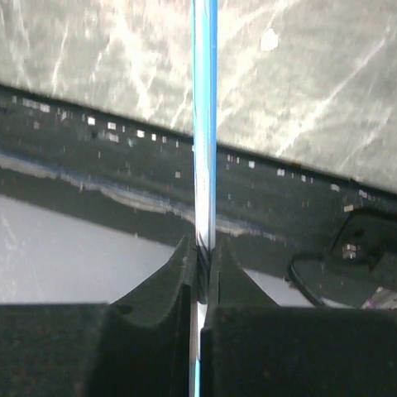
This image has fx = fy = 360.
> Find the depth of the racket at (204,123). Round it. Use a full sentence.
Looking through the camera, the racket at (204,123) is about 4 in away.
> If I'm looking through this camera, how far away is the spot at pixel (192,254)? Round it. Tell me briefly.
The spot at pixel (192,254) sits 5 in from the camera.
> Please identify which of the spot at pixel (28,242) and the spot at pixel (328,142) is nearest the camera. Use a full sentence.
In the depth comparison of the spot at pixel (28,242) and the spot at pixel (328,142), the closer one is the spot at pixel (328,142).
> If you stretched a string from the racket at (204,123) straight to the spot at pixel (334,251), how long would it be? Round it. Use a full sentence.
Measured point to point, the racket at (204,123) and the spot at pixel (334,251) are 8 in apart.
> If I'm looking through this camera, how far away is the spot at pixel (251,270)? Round it. Use a full sentence.
Looking through the camera, the spot at pixel (251,270) is about 13 in away.
